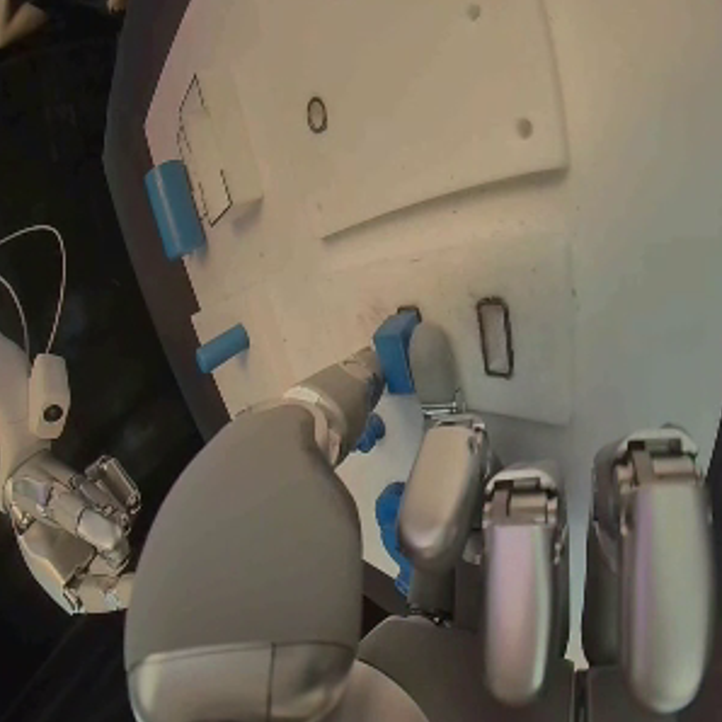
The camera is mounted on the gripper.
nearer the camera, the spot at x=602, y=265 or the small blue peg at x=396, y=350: the spot at x=602, y=265
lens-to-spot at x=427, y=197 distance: 10.5 cm
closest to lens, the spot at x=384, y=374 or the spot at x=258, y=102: the spot at x=384, y=374
